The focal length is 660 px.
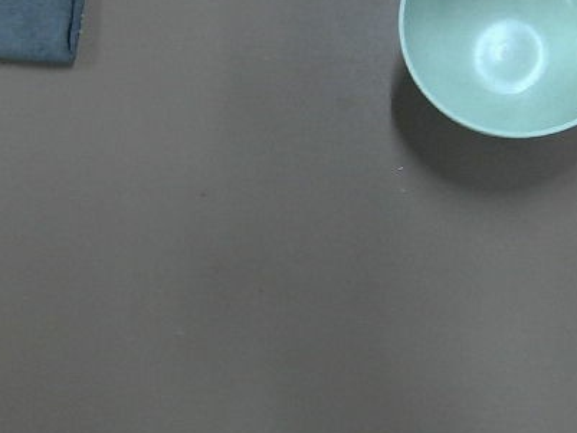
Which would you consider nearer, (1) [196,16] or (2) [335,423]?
(2) [335,423]

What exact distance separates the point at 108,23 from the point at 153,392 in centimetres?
25.3

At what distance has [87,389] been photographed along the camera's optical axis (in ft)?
1.461

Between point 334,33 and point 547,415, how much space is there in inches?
10.89

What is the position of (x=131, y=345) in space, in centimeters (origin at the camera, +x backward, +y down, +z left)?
(-44.3, 8.5, 10.3)

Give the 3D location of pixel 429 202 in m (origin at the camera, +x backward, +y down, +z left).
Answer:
(-0.419, -0.009, -0.090)

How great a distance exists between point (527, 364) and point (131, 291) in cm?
25.8

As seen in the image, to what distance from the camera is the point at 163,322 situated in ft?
1.447

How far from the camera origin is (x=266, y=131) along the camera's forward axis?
1.449 feet

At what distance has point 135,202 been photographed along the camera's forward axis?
453 mm

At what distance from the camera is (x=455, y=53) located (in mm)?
416

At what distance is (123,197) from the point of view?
45.4 cm

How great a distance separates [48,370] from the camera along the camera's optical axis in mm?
451

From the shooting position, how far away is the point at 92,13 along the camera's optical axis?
47.2 cm

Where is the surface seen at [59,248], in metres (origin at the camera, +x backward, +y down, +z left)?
(-0.459, 0.022, 0.155)

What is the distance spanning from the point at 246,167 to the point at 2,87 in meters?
0.187

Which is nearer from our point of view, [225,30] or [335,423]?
[335,423]

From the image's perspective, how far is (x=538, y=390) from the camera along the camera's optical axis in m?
0.397

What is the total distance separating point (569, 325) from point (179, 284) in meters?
0.248

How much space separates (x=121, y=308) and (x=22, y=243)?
0.277 feet

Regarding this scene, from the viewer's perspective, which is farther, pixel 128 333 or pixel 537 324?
pixel 128 333
